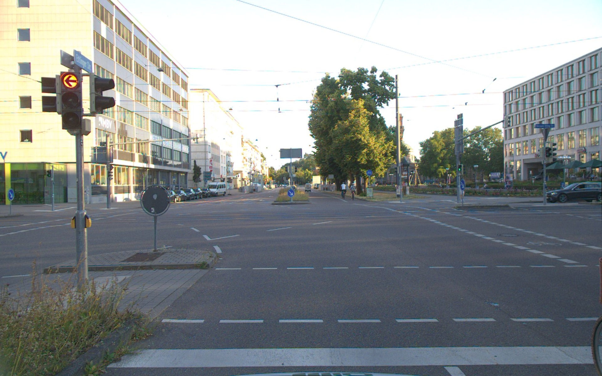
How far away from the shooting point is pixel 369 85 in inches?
2609

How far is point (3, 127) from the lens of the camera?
52189 millimetres

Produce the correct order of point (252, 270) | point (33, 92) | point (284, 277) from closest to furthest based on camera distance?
point (284, 277) < point (252, 270) < point (33, 92)

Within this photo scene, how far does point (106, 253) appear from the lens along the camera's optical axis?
38.8 feet

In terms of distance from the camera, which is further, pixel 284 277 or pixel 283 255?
pixel 283 255

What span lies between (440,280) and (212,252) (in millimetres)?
4992

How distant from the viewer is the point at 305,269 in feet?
31.6

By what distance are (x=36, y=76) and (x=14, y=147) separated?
7.35m

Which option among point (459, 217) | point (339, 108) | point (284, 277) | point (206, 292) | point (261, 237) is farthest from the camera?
point (339, 108)

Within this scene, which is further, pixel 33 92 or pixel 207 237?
pixel 33 92

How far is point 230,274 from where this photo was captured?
9027mm

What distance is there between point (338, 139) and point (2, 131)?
35991mm

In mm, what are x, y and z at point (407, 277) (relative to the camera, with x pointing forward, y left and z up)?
(8744, -1754, -1526)

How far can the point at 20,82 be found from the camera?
5227 centimetres

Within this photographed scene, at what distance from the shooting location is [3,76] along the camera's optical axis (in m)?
52.2

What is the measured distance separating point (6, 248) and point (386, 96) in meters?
58.1

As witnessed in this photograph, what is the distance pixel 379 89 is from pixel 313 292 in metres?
60.3

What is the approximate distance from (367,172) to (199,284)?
147 feet

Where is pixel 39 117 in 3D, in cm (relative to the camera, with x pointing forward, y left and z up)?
(5232, 2751, 666)

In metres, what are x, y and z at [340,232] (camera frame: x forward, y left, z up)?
(16.70, -1.13, -1.48)

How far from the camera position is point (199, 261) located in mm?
9893

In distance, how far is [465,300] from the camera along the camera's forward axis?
7000 millimetres
